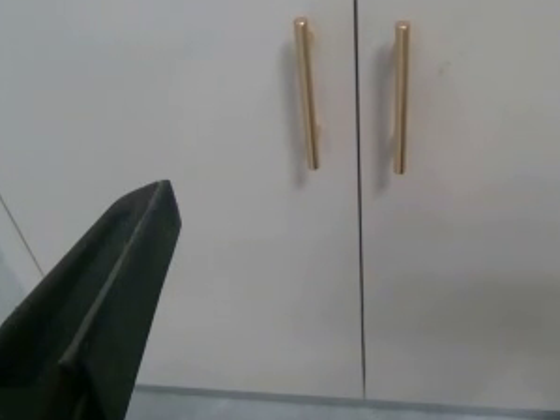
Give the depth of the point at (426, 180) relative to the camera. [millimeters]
The camera is 598 mm from the point at (426, 180).
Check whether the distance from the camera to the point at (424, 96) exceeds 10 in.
Yes
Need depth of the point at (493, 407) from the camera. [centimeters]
The camera is 94.5 cm from the point at (493, 407).
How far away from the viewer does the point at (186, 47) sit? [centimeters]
54.6 cm, roughly.
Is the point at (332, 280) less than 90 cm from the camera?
Yes
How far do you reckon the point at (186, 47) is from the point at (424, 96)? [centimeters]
~21.4 cm
